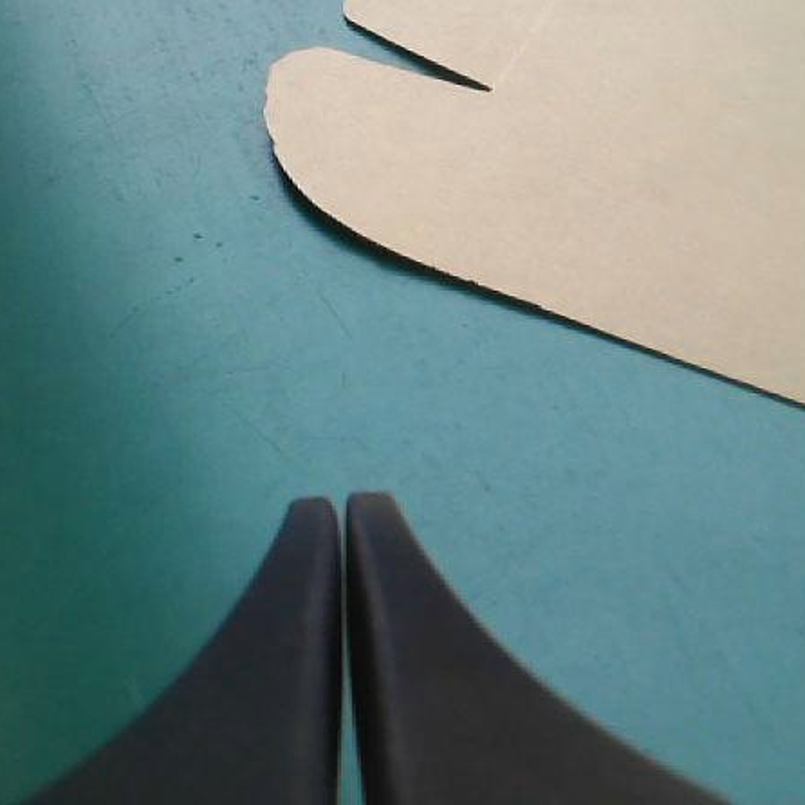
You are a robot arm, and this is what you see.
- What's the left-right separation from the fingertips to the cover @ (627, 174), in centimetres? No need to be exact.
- right: 11 centimetres
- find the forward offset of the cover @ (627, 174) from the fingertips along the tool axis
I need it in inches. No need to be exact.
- approx. 9 inches
